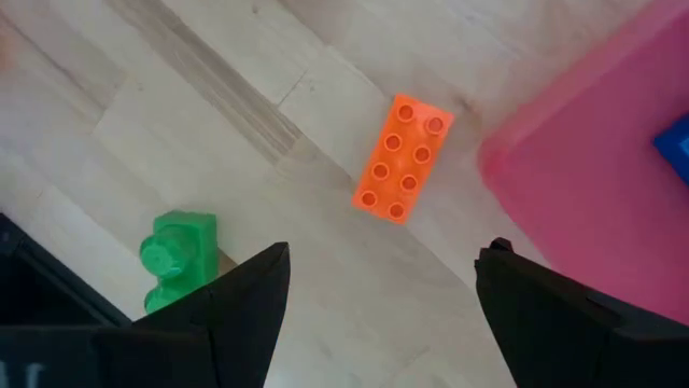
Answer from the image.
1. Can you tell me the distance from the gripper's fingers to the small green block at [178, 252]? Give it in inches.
5.3 in
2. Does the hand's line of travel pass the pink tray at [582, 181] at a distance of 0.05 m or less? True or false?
false
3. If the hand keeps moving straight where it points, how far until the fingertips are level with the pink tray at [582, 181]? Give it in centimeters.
8.7 cm
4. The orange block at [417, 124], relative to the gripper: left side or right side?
right
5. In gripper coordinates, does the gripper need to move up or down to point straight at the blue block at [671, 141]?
up
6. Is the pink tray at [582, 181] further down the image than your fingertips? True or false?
false
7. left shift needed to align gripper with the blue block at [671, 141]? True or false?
false
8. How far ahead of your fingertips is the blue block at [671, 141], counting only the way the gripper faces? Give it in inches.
2.9 in
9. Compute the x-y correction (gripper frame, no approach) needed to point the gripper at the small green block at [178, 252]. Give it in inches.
4.1 in left, then 1.7 in down
